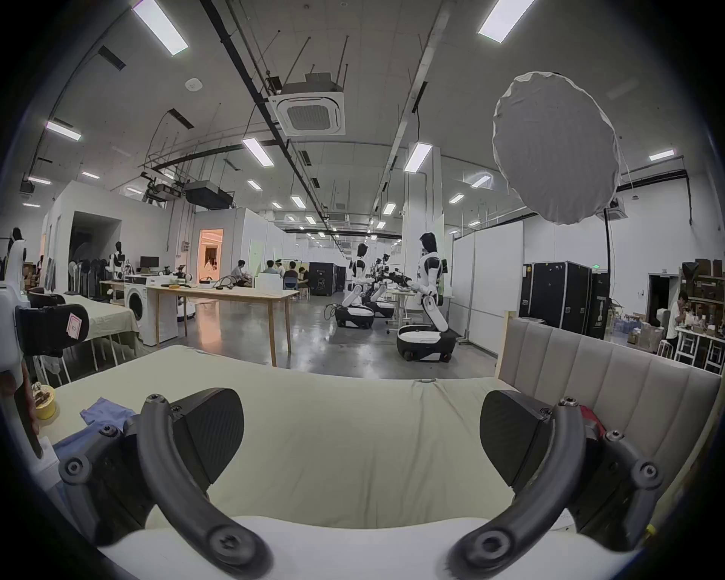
> How far back from the lens is the surface at [181, 329]? Report lengths in feet. Roughly is fine.
8 ft
> From the camera, how far is the surface at [466, 357]? Report lengths in feet. Roughly is fine.
8 ft
> how far away is the surface at [365, 124] from the camera in this shot
Report lengths in feet. Roughly is fine.
15 ft
> Say the depth of the surface at [296, 224]. Report lengths in feet. Roughly is fine.
27 ft
